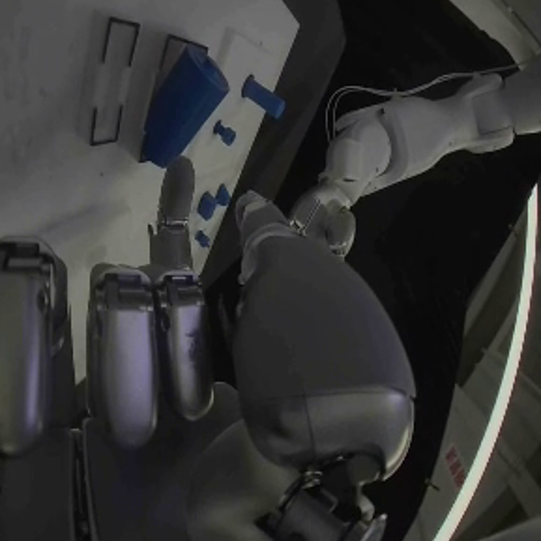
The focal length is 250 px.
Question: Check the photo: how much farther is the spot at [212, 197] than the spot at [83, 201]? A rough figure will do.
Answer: about 151 mm

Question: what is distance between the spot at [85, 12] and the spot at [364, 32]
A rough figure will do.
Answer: about 1216 mm

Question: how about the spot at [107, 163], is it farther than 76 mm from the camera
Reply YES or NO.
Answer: YES

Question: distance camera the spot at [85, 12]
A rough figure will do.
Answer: about 65 mm

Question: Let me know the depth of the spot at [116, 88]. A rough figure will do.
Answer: about 98 mm

